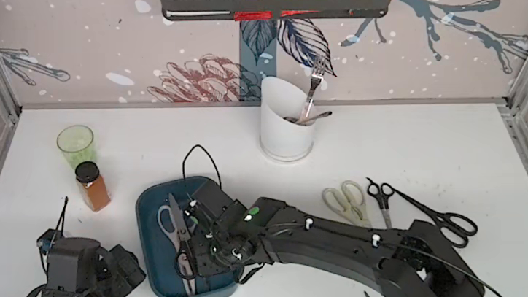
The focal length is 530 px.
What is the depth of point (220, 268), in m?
0.844
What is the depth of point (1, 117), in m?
1.256
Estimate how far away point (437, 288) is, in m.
0.576
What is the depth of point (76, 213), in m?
1.052
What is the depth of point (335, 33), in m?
1.163
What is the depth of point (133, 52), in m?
1.189
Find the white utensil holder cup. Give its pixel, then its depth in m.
(286, 133), 1.060 m
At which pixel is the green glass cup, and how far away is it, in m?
(76, 142), 1.115 m
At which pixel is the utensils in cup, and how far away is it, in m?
(317, 64), 1.218 m
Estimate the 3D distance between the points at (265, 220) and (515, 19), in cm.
80.2
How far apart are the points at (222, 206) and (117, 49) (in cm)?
57.4
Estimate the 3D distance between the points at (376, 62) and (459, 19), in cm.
19.3
